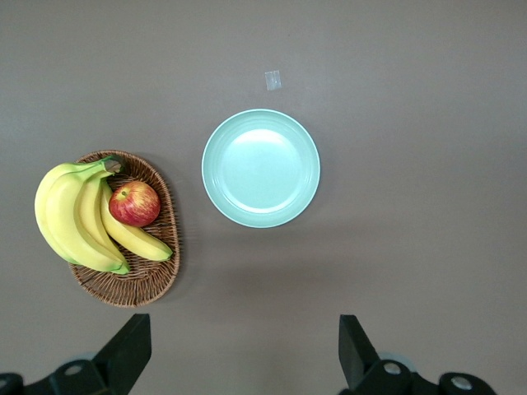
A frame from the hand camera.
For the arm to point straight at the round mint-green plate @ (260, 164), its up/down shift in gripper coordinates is 0.091 m up.
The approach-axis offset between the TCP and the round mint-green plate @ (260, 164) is 0.397 m.
